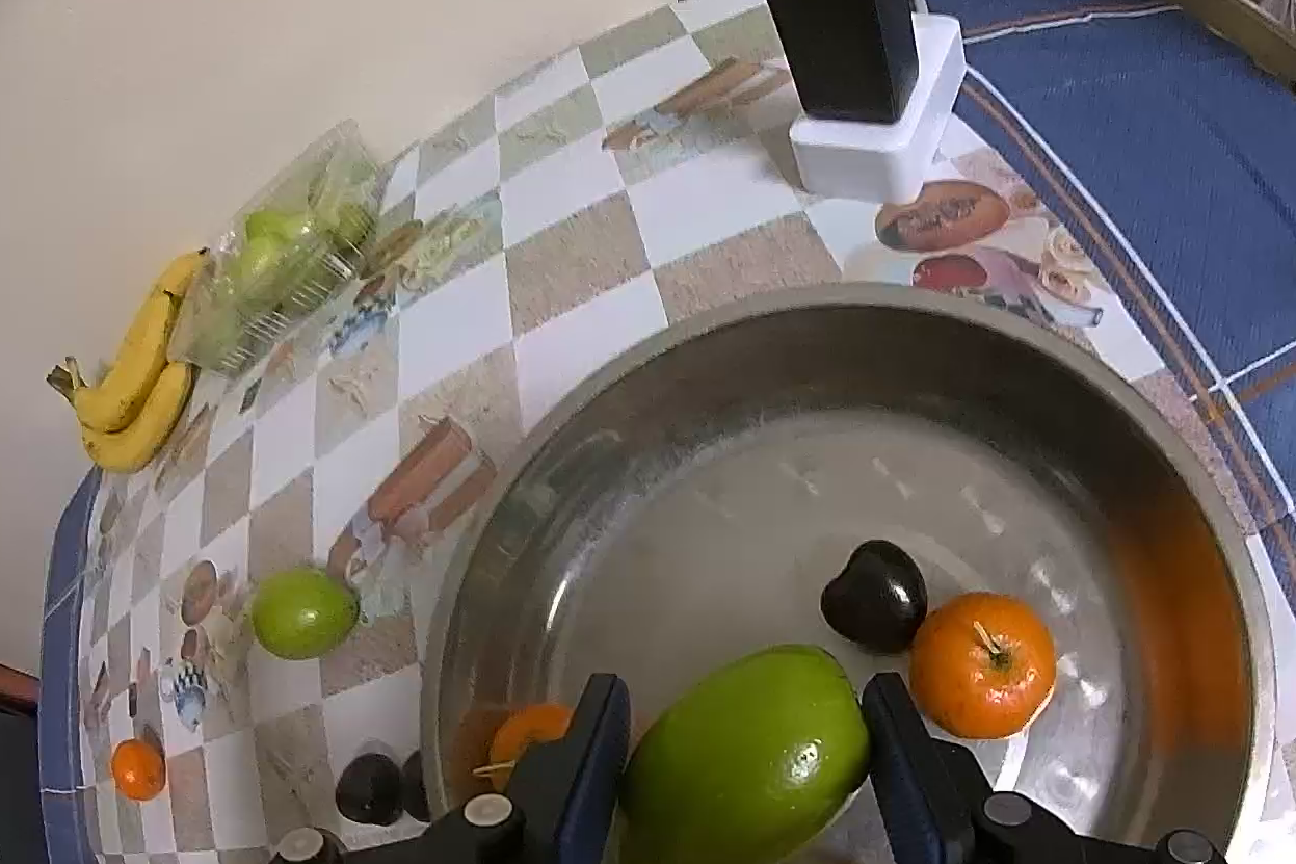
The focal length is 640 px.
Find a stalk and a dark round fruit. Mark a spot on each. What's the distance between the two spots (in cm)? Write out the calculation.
Stalk: pixel (997, 653), depth ≈ 13.5 cm
Dark round fruit: pixel (873, 593), depth ≈ 15.6 cm
Offset across the image ≈ 2.8 cm
Depth offset = 15.6 − 13.5 = 2.1 cm
Total distance = √(offset across the image² + depth offset²) = √(2.8² + 2.1²) = 3.5 cm
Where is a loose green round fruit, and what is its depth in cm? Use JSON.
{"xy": [303, 613], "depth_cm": 20.8}
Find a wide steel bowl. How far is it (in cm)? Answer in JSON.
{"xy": [639, 437], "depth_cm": 19.7}
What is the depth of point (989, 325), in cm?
15.8
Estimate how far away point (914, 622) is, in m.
0.155
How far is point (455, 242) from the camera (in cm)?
28.9
